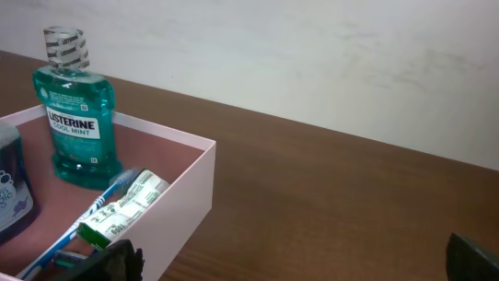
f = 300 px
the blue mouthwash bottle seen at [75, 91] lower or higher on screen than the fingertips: higher
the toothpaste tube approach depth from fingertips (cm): 14.3
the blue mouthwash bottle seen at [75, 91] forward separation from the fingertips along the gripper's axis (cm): 21.1
